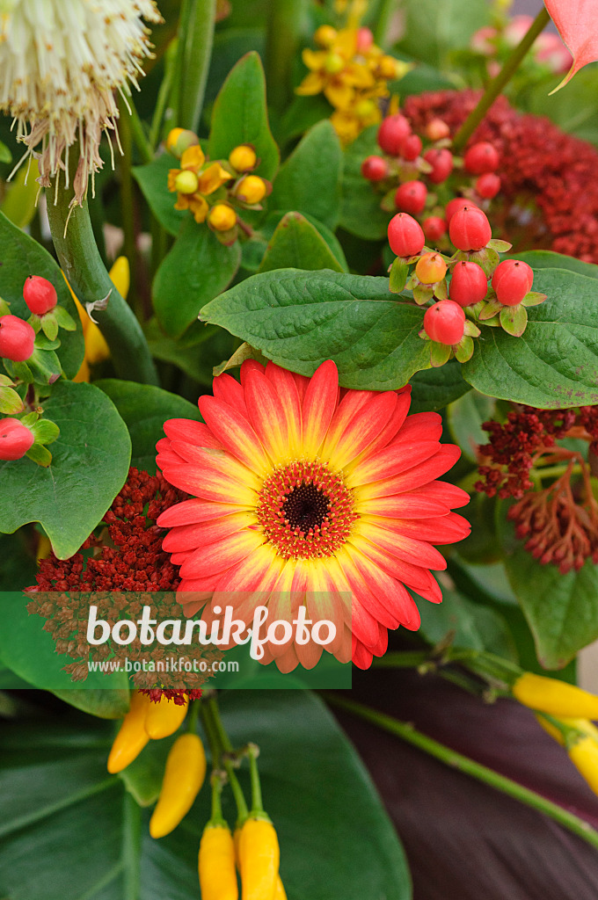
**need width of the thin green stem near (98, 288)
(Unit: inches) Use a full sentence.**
A grasp on the thin green stem near (98, 288) requires a jaw opening of about 0.4 in.

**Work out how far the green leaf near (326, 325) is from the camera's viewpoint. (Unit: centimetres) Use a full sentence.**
The distance from the camera to the green leaf near (326, 325) is 24.2 cm.

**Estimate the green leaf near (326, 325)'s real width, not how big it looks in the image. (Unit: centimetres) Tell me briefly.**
The green leaf near (326, 325) has a width of 2.6 cm.

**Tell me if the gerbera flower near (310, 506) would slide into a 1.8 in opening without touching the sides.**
no

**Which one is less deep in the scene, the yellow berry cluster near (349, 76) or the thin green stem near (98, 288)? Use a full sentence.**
Of the yellow berry cluster near (349, 76) and the thin green stem near (98, 288), the lower depth value goes to the thin green stem.

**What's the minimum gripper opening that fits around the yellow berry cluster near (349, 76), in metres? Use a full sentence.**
For the yellow berry cluster near (349, 76), the width is 0.039 m.

